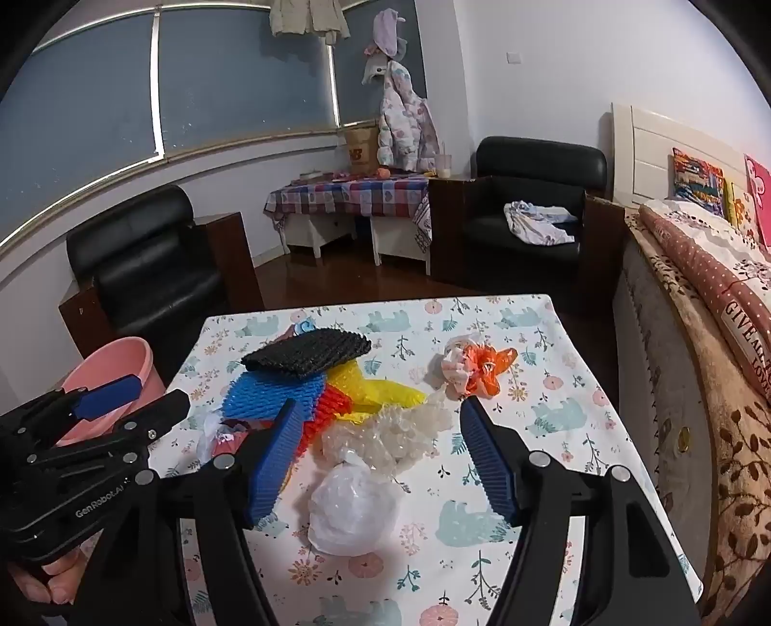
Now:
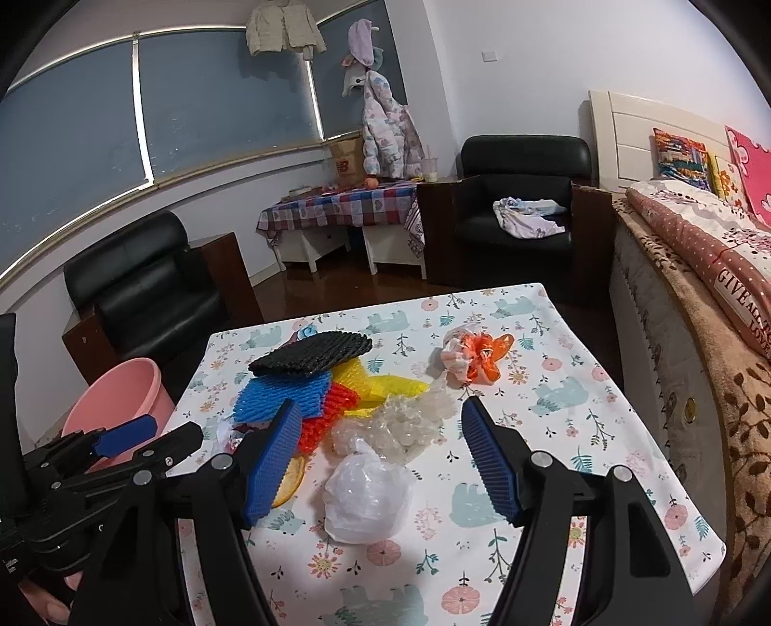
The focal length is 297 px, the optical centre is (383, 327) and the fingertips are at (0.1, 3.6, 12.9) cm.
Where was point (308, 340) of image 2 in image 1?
[304, 337]
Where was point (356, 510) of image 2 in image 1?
[341, 525]
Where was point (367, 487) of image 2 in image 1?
[354, 504]
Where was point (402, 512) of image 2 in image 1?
[387, 525]
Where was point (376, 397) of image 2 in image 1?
[370, 403]
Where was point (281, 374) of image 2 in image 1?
[274, 373]
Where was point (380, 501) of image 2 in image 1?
[366, 517]
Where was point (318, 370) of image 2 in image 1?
[312, 372]
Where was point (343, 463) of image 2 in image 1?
[332, 475]
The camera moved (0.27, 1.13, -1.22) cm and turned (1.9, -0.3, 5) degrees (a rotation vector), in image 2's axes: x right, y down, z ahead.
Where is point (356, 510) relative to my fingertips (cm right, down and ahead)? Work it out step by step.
Same point in image 1: (341, 525)
Lens distortion: too large to triangulate
Depth ≈ 14.6 cm
Right of the camera ≈ -1.6 cm
Down from the camera ≈ 10.5 cm
Offset = (right, down, depth) − fingertips = (-1.6, 10.5, 14.6) − (0.1, 3.6, 12.9) = (-1.7, 6.9, 1.7) cm
Would closing now pinch that exact spot? no
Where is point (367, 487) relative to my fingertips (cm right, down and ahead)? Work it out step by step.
Same point in image 1: (354, 504)
Lens distortion: too large to triangulate
Depth ≈ 14.9 cm
Right of the camera ≈ -0.9 cm
Down from the camera ≈ 9.0 cm
Offset = (right, down, depth) − fingertips = (-0.9, 9.0, 14.9) − (0.1, 3.6, 12.9) = (-1.0, 5.4, 2.0) cm
Would closing now pinch that exact spot? no
